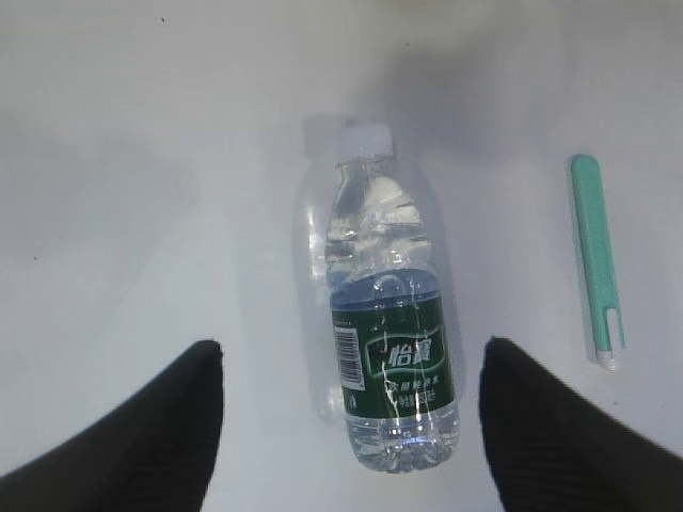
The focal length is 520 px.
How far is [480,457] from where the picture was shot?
0.317 metres

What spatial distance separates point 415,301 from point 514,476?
0.164m

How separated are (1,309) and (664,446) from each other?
0.402 m

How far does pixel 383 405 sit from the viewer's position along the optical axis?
0.257 metres

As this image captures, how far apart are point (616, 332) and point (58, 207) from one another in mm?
335

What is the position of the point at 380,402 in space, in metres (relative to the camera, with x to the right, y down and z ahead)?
(0.019, 0.081, 0.258)

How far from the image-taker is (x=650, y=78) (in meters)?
0.326

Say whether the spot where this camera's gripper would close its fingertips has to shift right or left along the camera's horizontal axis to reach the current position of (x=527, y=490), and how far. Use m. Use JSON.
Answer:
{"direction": "right", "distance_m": 0.031}

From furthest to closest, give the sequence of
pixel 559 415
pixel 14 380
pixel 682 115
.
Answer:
pixel 682 115, pixel 14 380, pixel 559 415

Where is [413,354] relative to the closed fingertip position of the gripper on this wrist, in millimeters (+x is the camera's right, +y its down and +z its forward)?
(33, 25, 137)

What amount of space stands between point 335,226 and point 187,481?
20.9 centimetres

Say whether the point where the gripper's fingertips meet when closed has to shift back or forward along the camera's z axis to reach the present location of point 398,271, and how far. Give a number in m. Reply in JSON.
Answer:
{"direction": "forward", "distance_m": 0.146}

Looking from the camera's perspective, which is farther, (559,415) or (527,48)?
(527,48)

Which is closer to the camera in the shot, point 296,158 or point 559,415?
point 559,415

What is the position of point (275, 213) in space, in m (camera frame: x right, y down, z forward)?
(-0.039, -0.015, 0.311)

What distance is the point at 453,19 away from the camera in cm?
31.9

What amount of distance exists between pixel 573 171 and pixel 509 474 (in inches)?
10.21

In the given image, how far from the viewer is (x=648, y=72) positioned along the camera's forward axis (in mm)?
326

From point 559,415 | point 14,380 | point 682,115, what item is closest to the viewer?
point 559,415

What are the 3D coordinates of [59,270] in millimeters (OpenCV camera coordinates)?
(-162, 18, 304)

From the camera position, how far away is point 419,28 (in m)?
0.318

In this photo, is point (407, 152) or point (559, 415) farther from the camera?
point (407, 152)

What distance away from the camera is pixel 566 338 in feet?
1.054

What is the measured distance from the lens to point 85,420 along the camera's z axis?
0.304 metres

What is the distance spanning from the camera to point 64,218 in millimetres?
305

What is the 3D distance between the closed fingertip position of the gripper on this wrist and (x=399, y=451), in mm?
158

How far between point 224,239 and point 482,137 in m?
0.167
